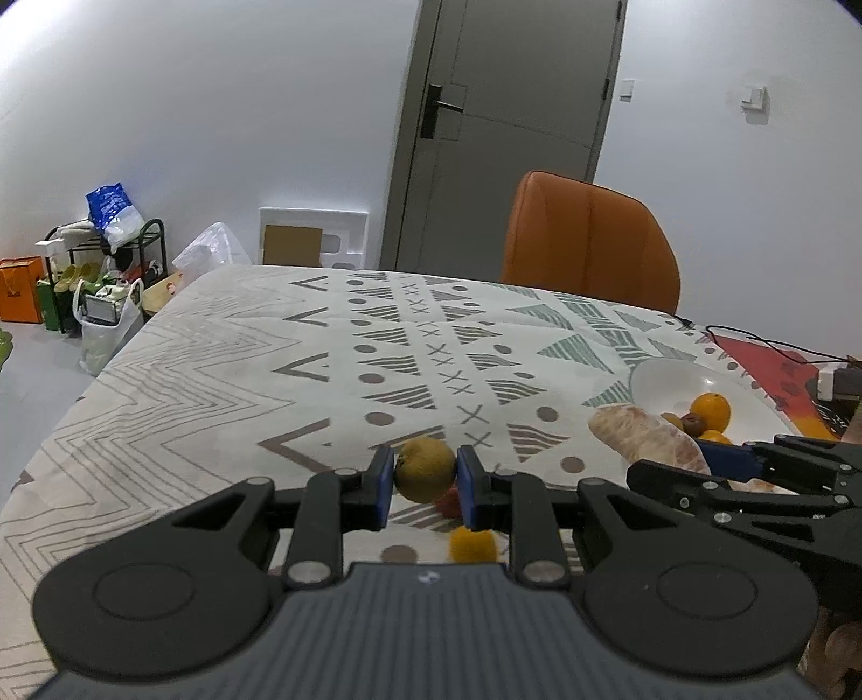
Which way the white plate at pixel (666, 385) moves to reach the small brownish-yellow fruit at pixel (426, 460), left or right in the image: left.
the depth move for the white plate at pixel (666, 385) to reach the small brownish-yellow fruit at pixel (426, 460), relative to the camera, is closer
